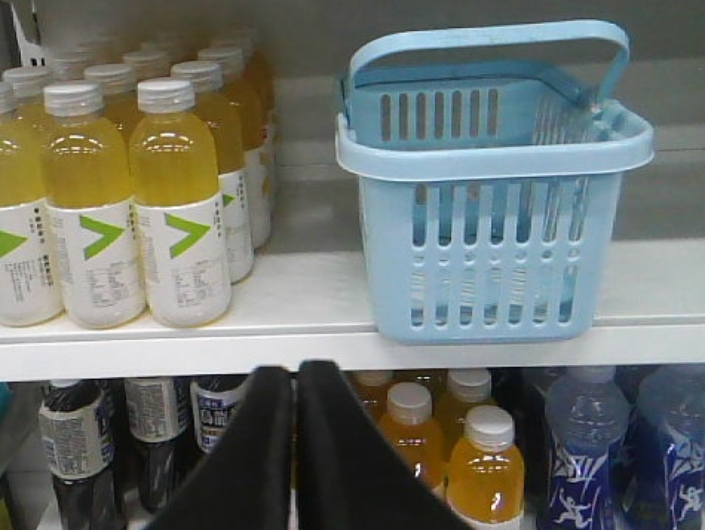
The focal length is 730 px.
Operator: Tell me whether the point at x=256, y=471 is closer to the camera than the point at x=670, y=526.
Robot: yes
Operator: From where the camera sits, does the point at x=371, y=523 lie nearer than the point at x=14, y=389?
Robot: yes
Operator: In terms of distance to the camera, which is greater: the point at x=696, y=126 or the point at x=349, y=267?
Robot: the point at x=696, y=126
Operator: The point at x=152, y=46 is less than 31 cm from camera, true?
Robot: no
